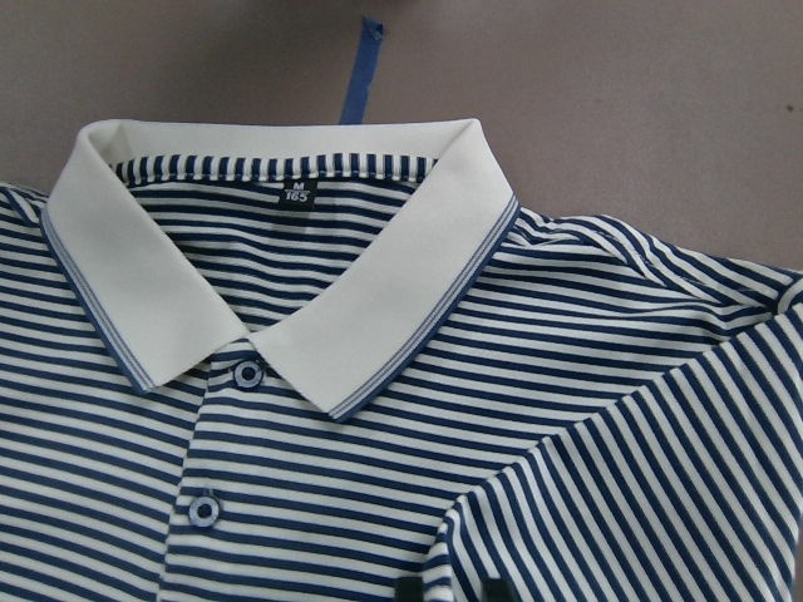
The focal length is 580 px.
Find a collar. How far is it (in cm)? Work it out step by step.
Pixel: (159, 319)
Edge pixels: (66, 271), (480, 270)
Span in pixels = √((480 − 66)² + (271 − 270)²) = 414 px
Physical span ≈ 16.2 cm
Depth = focal length × physical span ÷ span in pixels = 580 × 16.2 ÷ 414 = 22.7 cm
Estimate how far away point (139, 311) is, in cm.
22.2
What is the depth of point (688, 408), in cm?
20.1
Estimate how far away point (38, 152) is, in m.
0.26
